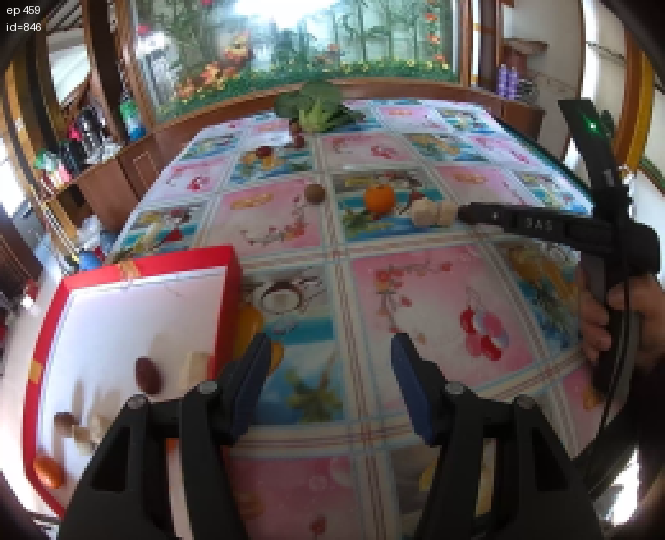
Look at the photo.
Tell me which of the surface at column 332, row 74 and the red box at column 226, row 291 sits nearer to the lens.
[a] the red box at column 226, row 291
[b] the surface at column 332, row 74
[a]
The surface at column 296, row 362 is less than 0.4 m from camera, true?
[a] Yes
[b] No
[a]
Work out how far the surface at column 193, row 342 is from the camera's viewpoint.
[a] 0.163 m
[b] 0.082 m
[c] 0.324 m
[a]
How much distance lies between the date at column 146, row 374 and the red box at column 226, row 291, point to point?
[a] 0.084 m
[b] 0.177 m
[a]
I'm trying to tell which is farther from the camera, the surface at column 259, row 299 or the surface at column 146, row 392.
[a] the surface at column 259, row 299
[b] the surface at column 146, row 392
[a]
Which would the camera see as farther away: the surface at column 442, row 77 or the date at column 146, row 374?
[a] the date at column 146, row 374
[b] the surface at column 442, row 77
[b]
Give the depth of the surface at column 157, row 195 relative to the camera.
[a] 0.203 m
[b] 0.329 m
[b]
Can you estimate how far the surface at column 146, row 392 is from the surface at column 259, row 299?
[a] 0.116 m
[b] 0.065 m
[a]
